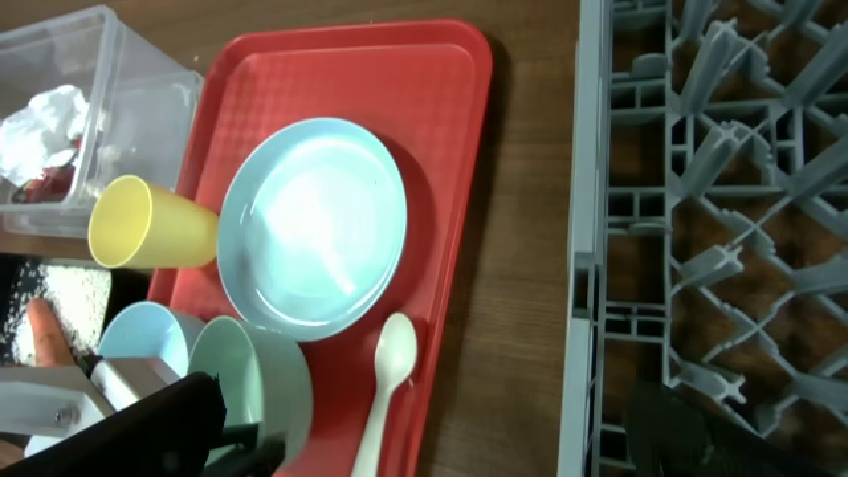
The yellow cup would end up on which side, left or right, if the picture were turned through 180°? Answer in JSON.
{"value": "right"}
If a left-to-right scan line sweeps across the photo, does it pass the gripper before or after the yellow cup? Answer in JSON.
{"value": "after"}
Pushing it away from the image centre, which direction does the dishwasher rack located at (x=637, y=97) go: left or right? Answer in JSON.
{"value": "right"}
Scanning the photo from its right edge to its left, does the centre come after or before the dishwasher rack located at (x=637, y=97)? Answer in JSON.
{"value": "after"}
